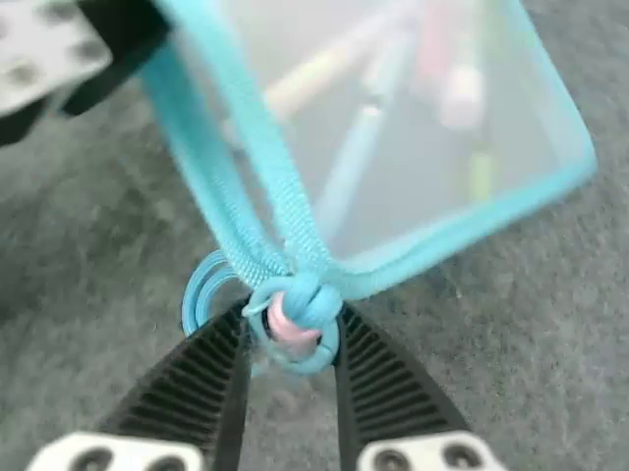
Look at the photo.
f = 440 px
How far is pixel (125, 440) from the cream pen at (314, 73)?
A: 0.377 m B: 0.043 m C: 0.089 m D: 0.183 m
=> D
Roughly how far is pixel (122, 88) from the pale blue pen at (358, 148) in the actual scene?
A: 0.058 m B: 0.125 m
=> B
Say the depth of pixel (125, 440).
A: 0.240 m B: 0.041 m C: 0.074 m D: 0.134 m
=> C
Let me know whether pixel (293, 410) is farther from the camera than 0.28 m.
A: Yes B: No
=> B
Camera-to-cream pen at (314, 73) range?
A: 0.442 m B: 0.215 m
=> B
